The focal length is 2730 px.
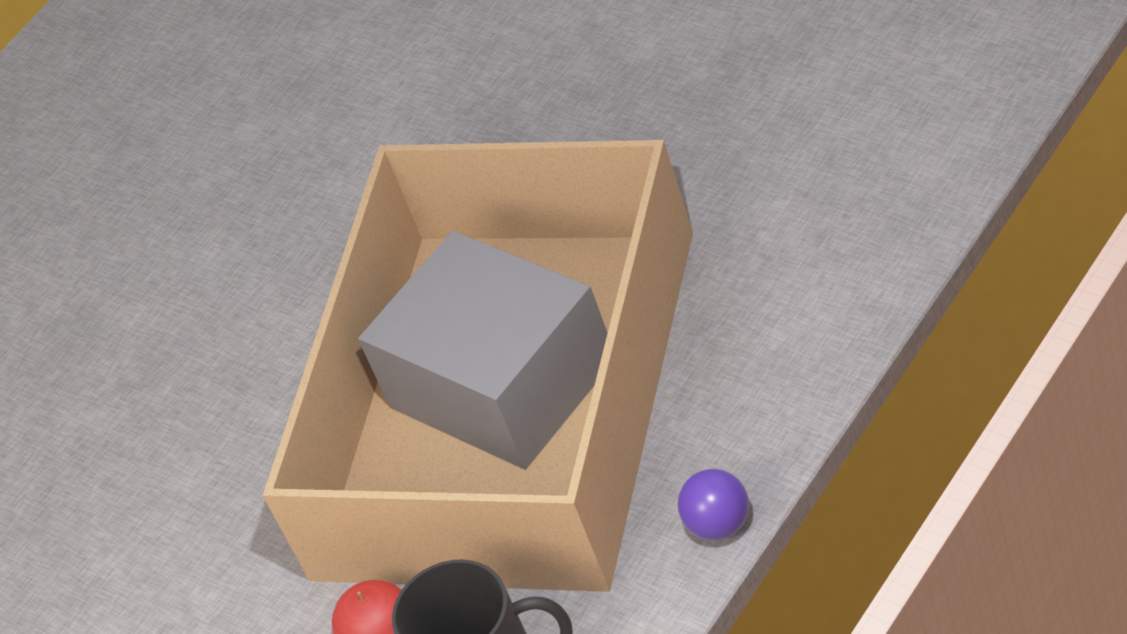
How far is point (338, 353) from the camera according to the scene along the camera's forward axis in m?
2.293

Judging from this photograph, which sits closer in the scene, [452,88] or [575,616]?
[575,616]

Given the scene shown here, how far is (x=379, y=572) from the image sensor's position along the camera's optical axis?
7.285ft

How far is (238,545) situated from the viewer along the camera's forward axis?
90.48 inches

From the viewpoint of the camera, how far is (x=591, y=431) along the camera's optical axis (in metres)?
2.126

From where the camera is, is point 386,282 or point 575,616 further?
point 386,282

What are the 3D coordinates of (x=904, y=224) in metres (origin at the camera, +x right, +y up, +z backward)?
(0.293, 0.079, -2.347)

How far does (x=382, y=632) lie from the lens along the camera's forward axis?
2138mm

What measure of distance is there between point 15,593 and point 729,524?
24.71 inches

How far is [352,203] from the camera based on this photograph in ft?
8.306

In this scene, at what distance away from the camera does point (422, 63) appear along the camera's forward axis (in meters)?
2.634

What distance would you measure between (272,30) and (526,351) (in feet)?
2.106

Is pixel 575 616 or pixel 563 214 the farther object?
pixel 563 214

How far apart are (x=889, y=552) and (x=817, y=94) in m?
0.856

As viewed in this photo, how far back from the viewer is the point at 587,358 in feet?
7.506

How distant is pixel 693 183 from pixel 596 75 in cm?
18.3

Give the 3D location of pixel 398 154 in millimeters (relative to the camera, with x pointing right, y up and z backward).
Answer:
(-145, 142, -2390)
